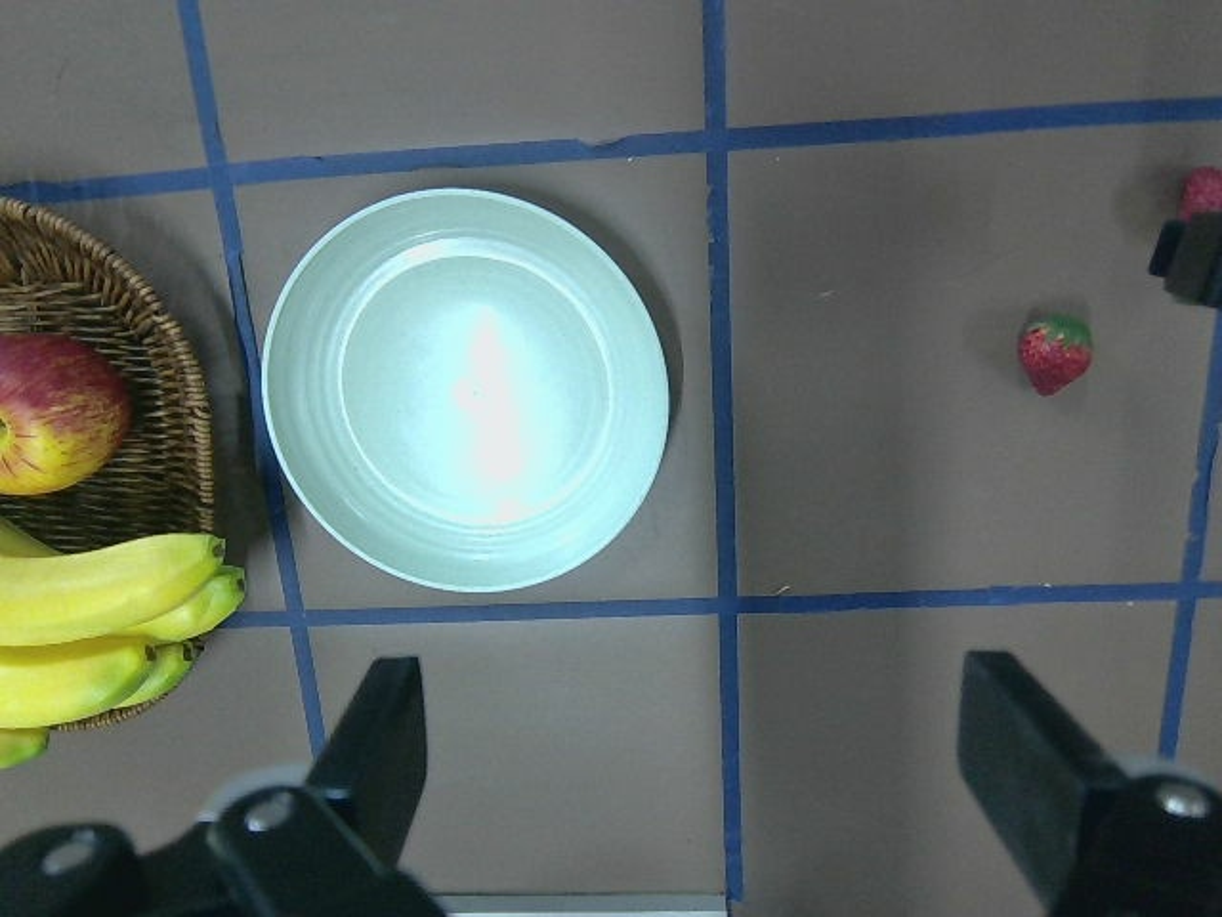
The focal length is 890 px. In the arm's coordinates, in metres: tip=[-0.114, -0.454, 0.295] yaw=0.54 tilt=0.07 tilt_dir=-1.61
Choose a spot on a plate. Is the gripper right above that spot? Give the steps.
Plate: at (468, 405)
Going straight down, the gripper lands at: (685, 375)
Error right in the image ≈ -0.109 m
Error up in the image ≈ -0.013 m
Image right, in the arm's axes = (cos(yaw), sin(yaw)) = (cos(0.54), sin(0.54)) = (0.858, 0.514)
Image up, in the arm's axes = (-sin(yaw), cos(yaw)) = (-0.514, 0.858)
Move = error right × image right + error up × image up = -0.109 × (0.858, 0.514) + (-0.013) × (-0.514, 0.858) = (-0.087, -0.067) m
Goal = tip + move = (-0.114, -0.454) + (-0.087, -0.067) = (-0.201, -0.521) m
Distance to move = √((-0.087)² + (-0.067)²) = 0.110 m
Lined up (within 0.02 m)? 0.110 ≥ 0.02, so no
